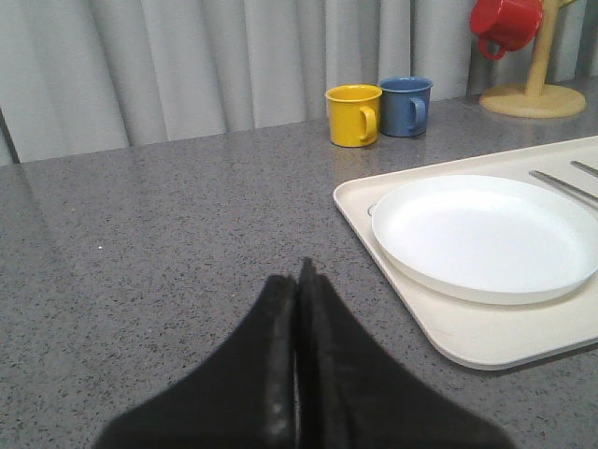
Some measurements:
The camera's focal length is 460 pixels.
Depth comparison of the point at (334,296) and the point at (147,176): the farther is the point at (147,176).
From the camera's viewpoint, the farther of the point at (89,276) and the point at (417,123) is the point at (417,123).
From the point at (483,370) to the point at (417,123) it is 40.7 centimetres.
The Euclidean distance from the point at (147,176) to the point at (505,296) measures 44.4 centimetres.
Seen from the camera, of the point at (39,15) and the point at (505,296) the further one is the point at (39,15).
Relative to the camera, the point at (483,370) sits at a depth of 28.8 centimetres.
